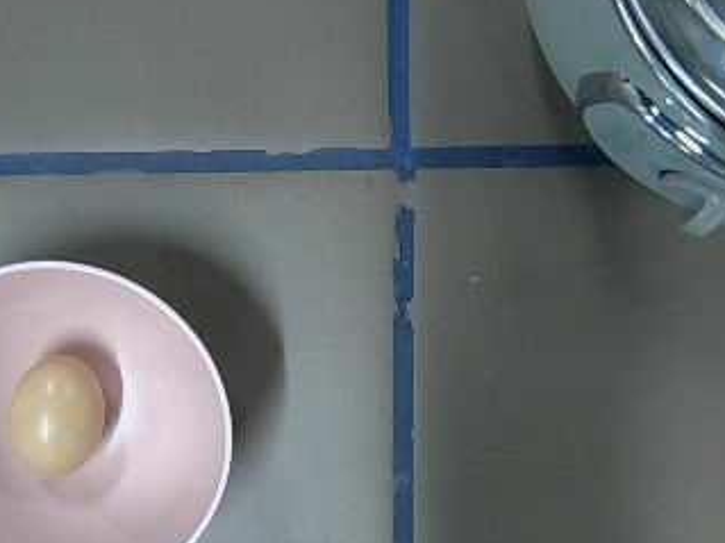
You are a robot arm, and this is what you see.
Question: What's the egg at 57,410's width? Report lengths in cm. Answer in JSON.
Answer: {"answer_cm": 4.1}

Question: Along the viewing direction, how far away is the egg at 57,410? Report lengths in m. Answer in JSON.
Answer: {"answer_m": 0.472}

